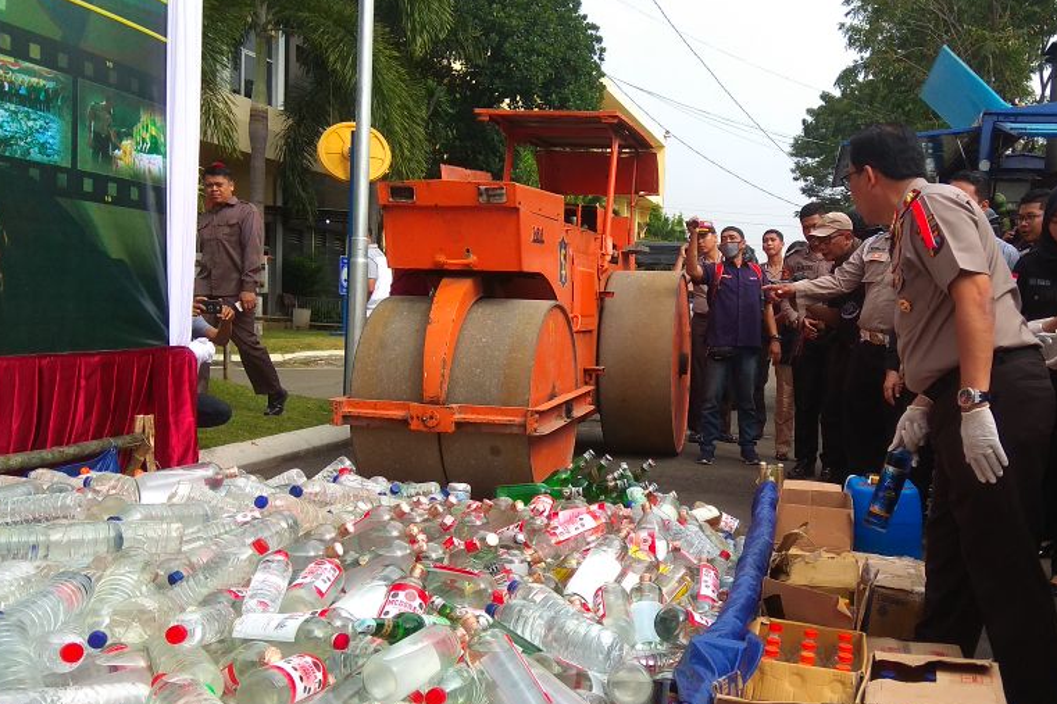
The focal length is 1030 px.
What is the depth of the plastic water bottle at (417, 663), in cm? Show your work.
Edge pixels: (363, 688), (460, 640)
Real span ≈ 32.5 cm
Apparent span = √((460 - 363)² + (688 - 640)²) = 108 px
Distance = focal length × real span / apparent span = 1030 × 32.5 / 108 = 310.0 cm
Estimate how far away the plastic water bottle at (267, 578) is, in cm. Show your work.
Edge pixels: (281, 550), (258, 612)
Real span ≈ 22.7 cm
Apparent span = √((281 - 258)² + (612 - 550)²) = 66 px
Distance = focal length × real span / apparent span = 1030 × 22.7 / 66 = 354.3 cm
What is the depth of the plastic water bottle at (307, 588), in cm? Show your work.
Edge pixels: (279, 610), (338, 560)
Real span ≈ 27.9 cm
Apparent span = √((338 - 279)² + (610 - 560)²) = 77 px
Distance = focal length × real span / apparent span = 1030 × 27.9 / 77 = 373.2 cm
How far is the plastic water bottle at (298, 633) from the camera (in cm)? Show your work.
Edge pixels: (231, 630), (351, 633)
Real span ≈ 36.5 cm
Apparent span = √((351 - 231)² + (633 - 630)²) = 120 px
Distance = focal length × real span / apparent span = 1030 × 36.5 / 120 = 313.3 cm
